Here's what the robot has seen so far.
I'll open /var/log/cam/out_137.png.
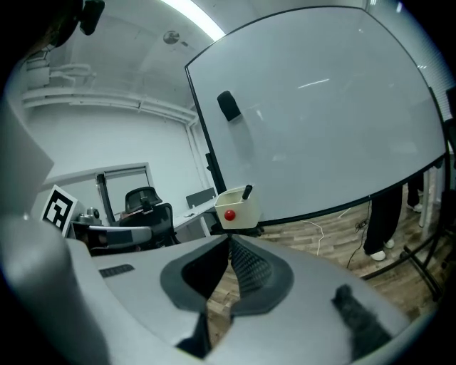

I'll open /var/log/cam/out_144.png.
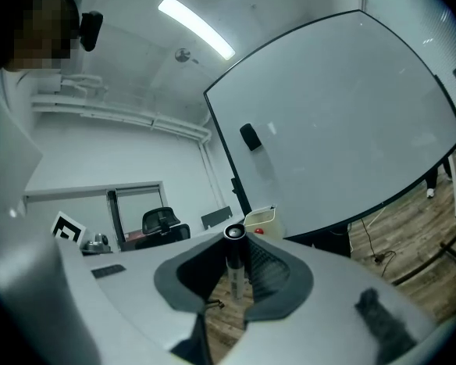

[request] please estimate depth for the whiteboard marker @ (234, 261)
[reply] It's 10 cm away.
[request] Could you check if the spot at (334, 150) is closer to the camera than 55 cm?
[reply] yes
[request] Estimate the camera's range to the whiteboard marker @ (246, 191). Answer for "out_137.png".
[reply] The depth is 26 cm.
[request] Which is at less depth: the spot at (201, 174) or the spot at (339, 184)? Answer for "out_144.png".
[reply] It looks like the spot at (339, 184) is nearer.
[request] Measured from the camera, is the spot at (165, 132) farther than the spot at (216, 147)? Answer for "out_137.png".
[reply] yes
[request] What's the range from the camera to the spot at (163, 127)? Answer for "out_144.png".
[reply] About 204 cm.
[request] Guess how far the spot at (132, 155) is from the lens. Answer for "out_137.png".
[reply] Looks like 144 cm.
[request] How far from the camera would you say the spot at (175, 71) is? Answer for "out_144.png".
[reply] Looks like 165 cm.
